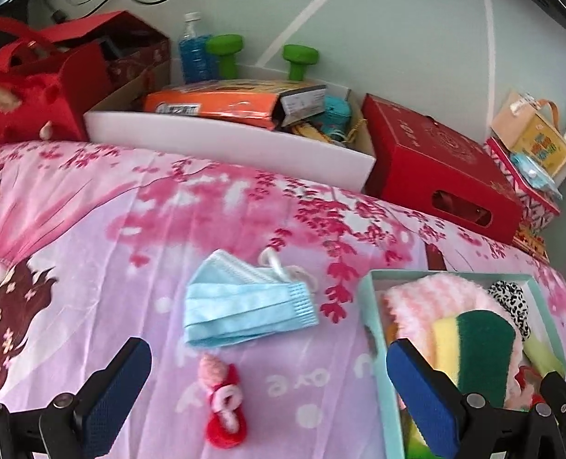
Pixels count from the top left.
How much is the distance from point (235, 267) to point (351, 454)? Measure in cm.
16.0 centimetres
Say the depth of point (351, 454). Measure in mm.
143 millimetres
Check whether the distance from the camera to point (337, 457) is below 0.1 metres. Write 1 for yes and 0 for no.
0
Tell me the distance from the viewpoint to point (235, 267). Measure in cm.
20.4 centimetres
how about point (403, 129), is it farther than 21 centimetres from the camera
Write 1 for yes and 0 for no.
1
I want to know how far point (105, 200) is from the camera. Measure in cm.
24.8 centimetres
